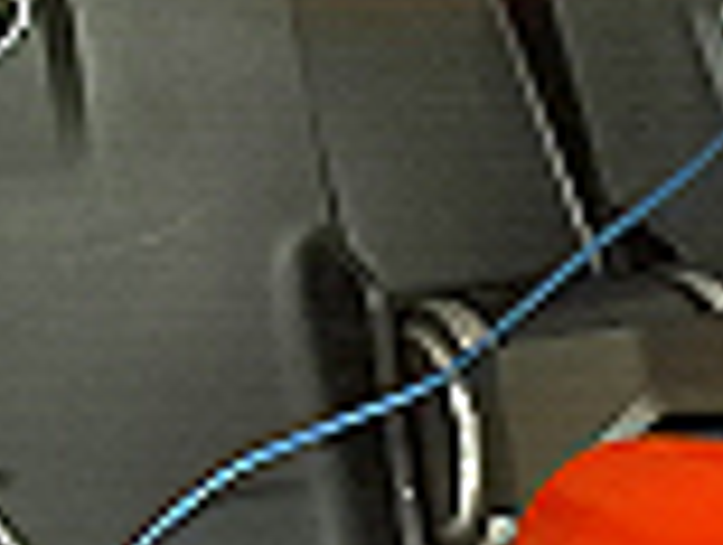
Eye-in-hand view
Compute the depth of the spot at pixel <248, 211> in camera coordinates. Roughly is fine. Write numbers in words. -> Forty-six centimetres
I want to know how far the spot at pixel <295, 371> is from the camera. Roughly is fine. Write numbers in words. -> Forty-four centimetres
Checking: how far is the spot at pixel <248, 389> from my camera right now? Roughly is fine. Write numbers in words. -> Forty-three centimetres
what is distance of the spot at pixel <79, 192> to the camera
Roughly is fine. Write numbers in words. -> Forty-four centimetres
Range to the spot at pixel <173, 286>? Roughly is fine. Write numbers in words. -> Forty-four centimetres
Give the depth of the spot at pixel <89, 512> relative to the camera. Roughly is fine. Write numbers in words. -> Forty centimetres
